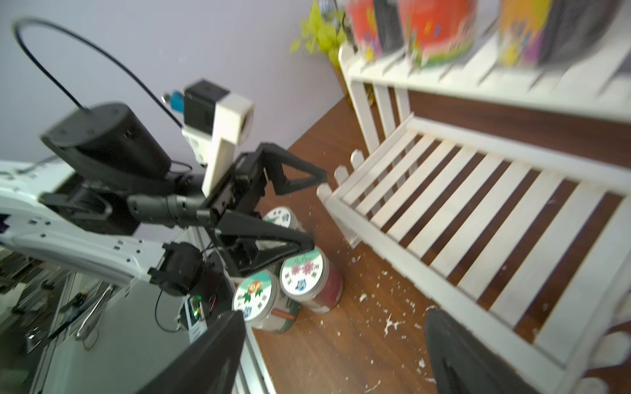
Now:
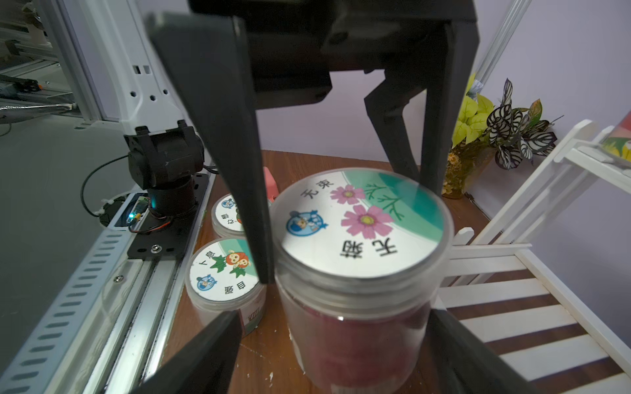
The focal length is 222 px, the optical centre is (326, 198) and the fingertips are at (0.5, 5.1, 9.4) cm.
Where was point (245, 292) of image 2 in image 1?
[268, 298]
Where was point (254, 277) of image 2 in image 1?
[268, 287]
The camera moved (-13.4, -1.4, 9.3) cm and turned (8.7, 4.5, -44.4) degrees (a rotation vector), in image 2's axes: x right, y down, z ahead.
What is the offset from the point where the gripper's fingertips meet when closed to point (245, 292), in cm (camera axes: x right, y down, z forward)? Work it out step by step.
In image 1: (268, 298)
Lens distortion: small, but non-square pixels can throw off triangulation
Estimated depth ≈ 24.6 cm
Right of the camera ≈ -9.0 cm
Down from the camera ≈ 9.8 cm
From the fingertips = (right, down, depth) − fingertips = (-9.0, 9.8, 24.6) − (0.5, 5.1, 9.4) = (-9.5, 4.7, 15.2) cm
Would closing now pinch that exact spot? no
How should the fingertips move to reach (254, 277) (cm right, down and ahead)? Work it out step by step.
In image 1: (268, 287)
Lens distortion: small, but non-square pixels can throw off triangulation
Estimated depth ≈ 26.0 cm
Right of the camera ≈ -8.5 cm
Down from the camera ≈ 8.8 cm
From the fingertips = (right, down, depth) − fingertips = (-8.5, 8.8, 26.0) − (0.5, 5.1, 9.4) = (-9.0, 3.7, 16.6) cm
Would closing now pinch that exact spot? no
